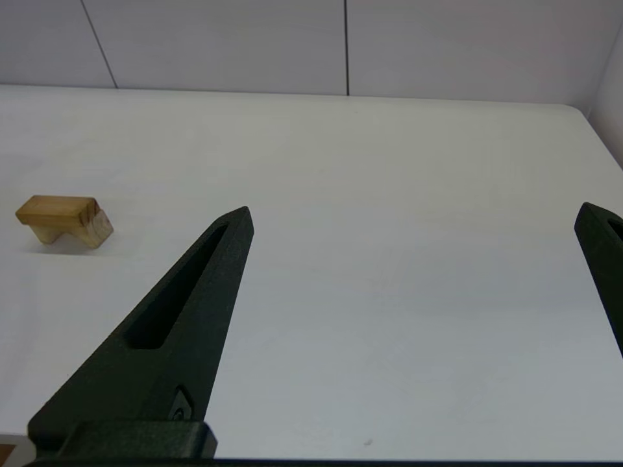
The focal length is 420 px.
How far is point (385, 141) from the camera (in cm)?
56.9
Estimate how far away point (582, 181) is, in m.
0.508
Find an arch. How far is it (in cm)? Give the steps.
Pixel: (65, 219)
Edge pixels: (17, 218), (111, 224)
Size in the image = sqrt((111 - 17)**2 + (224 - 218)**2) = 94 px
Real size ~ 8.4 cm
Distance = focal length * real size / size in the image = 420 * 8.4 / 94 = 37.5 cm
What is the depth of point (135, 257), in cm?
39.8
